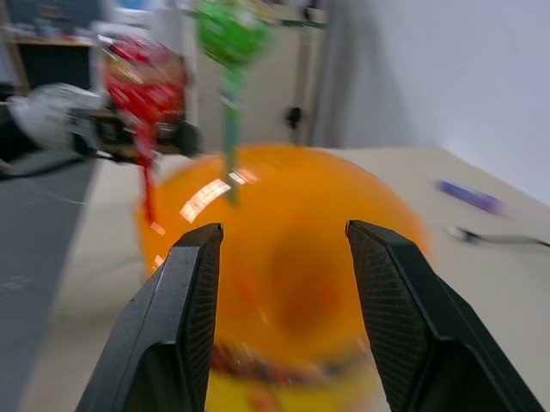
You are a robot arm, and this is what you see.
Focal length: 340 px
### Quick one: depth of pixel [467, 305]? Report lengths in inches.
2.5 in

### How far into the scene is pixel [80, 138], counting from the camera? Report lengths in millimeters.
317 mm

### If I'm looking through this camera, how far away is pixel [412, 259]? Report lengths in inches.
2.8 in

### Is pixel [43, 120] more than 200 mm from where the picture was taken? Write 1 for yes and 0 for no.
1

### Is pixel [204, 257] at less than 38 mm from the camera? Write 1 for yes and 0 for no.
0

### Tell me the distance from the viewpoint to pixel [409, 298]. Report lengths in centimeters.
6.4 cm

